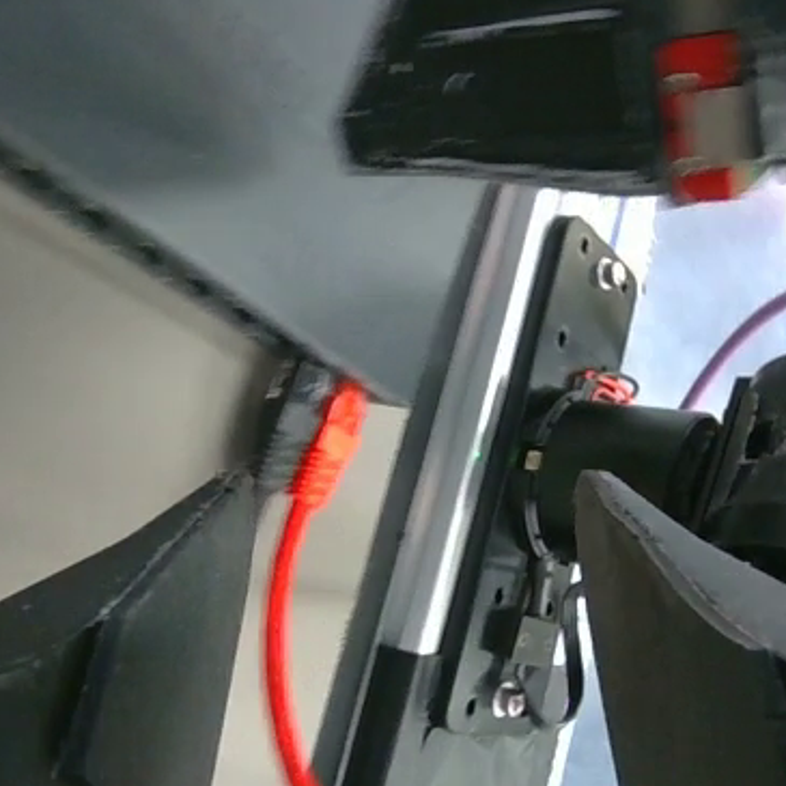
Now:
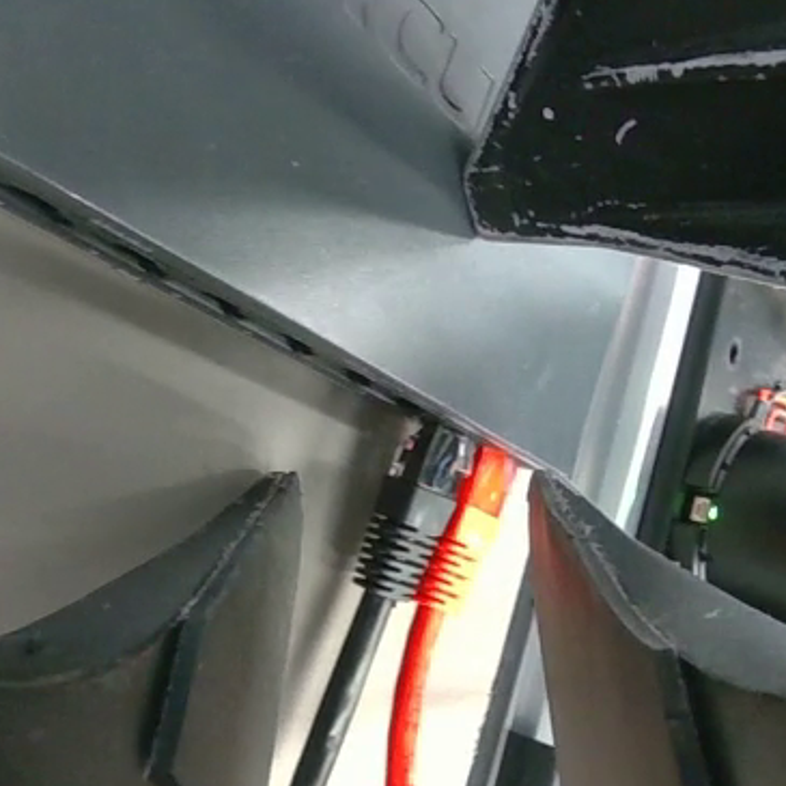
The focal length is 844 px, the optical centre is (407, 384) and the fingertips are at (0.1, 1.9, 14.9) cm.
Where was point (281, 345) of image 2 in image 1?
[186, 286]
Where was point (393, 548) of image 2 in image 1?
[267, 448]
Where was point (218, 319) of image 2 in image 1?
[138, 261]
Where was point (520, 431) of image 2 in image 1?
[371, 369]
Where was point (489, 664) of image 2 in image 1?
[355, 569]
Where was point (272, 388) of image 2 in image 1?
[178, 321]
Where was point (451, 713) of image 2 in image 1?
[318, 607]
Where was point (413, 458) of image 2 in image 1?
[287, 383]
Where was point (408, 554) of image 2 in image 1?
[279, 453]
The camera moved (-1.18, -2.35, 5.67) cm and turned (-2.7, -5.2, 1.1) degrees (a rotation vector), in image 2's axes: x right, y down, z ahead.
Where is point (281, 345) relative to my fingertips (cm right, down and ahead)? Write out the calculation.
Match in image 1: (186, 286)
Lens distortion: small
Without the rotation = (186, 286) rotated by (2.7, 5.2, -1.1) degrees = (263, 251)
Disparity in y = 251 - 345 = -94 px
Pixels from centre = 251 - 384 = -133 px
Depth = (focal length * move down - pixels from centre * move ahead) / disparity = (844 * (-2.35) - (-133) * 5.67) / (-94) = (-1983.4 - (-754.11)) / (-94) = -1229.29 / (-94) = 13.1 cm
Right of the camera = (x - centre x) * depth / focal length = (281 - 407) * 13.1 / 844 = -2.0 cm
Down from the camera = (y - centre y) * depth / focal length = (345 - 384) * 13.1 / 844 = -0.6 cm
From the fingertips = (right, down, depth) - fingertips = (-2.0, -0.6, 13.1) - (0.1, 1.9, 14.9) = (-2.1, -2.5, -1.8) cm
If I closed now, would that point be between the fingertips? no
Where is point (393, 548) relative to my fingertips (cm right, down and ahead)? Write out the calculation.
Match in image 1: (267, 448)
Lens distortion: small
Without the rotation = (267, 448) rotated by (2.7, 5.2, -1.1) degrees = (346, 410)
Disparity in y = 410 - 548 = -138 px
Pixels from centre = 410 - 384 = 26 px
Depth = (focal length * move down - pixels from centre * move ahead) / disparity = (844 * (-2.35) - 26 * 5.67) / (-138) = (-1983.4 - 147.42) / (-138) = -2130.82 / (-138) = 15.4 cm
Right of the camera = (x - centre x) * depth / focal length = (393 - 407) * 15.4 / 844 = -0.3 cm
Down from the camera = (y - centre y) * depth / focal length = (548 - 384) * 15.4 / 844 = 3.0 cm
From the fingertips = (right, down, depth) - fingertips = (-0.3, 3.0, 15.4) - (0.1, 1.9, 14.9) = (-0.4, 1.1, 0.5) cm
If I closed now, would that point be between the fingertips? maybe
